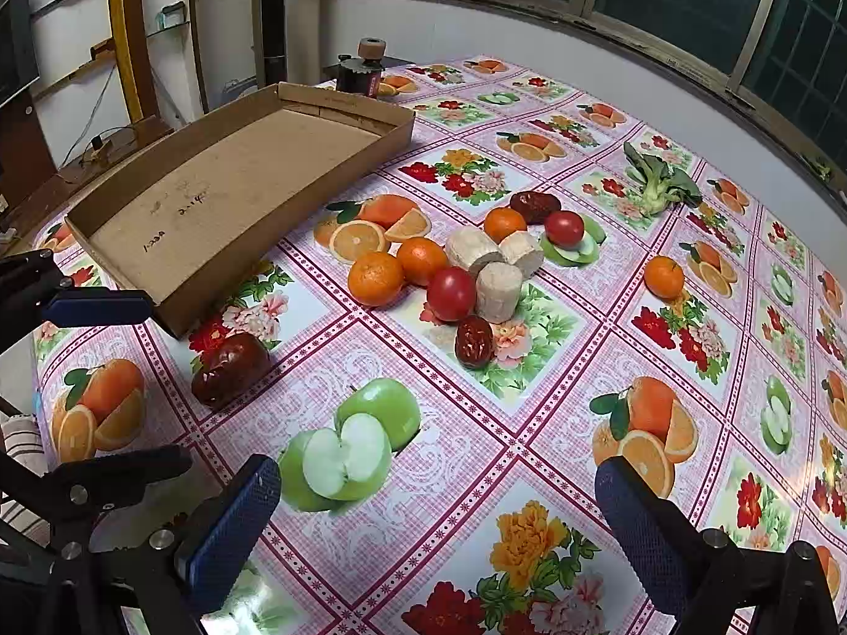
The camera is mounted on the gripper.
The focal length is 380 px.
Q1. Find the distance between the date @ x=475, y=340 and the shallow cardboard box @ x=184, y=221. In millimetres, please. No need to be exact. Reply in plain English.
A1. Going straight from the date @ x=475, y=340 to the shallow cardboard box @ x=184, y=221 covers 257mm.

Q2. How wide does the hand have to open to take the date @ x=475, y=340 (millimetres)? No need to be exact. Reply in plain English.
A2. For the date @ x=475, y=340, the width is 21mm.

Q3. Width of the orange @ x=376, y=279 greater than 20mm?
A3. yes

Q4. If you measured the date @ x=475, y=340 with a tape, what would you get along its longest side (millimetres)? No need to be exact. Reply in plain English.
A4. Along its longest axis, the date @ x=475, y=340 measures 31mm.

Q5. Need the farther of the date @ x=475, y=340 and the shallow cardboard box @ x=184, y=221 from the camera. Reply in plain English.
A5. Looking at the date @ x=475, y=340 and the shallow cardboard box @ x=184, y=221, the one further back is the shallow cardboard box.

